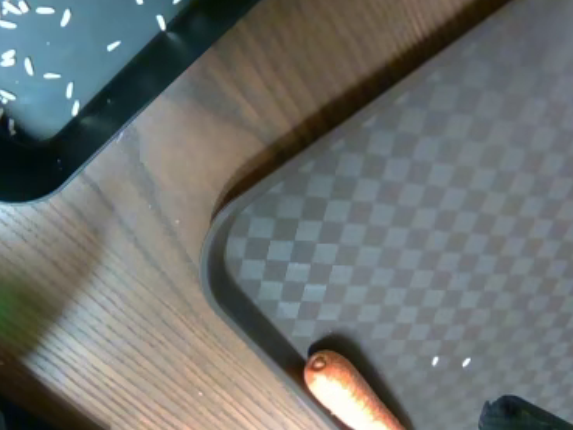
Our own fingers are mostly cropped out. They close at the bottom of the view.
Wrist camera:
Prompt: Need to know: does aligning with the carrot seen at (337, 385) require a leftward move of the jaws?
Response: No

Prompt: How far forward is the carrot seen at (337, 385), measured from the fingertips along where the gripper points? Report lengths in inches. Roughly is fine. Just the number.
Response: 6

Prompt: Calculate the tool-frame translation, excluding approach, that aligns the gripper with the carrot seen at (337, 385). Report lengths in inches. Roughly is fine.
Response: right: 2 and down: 5

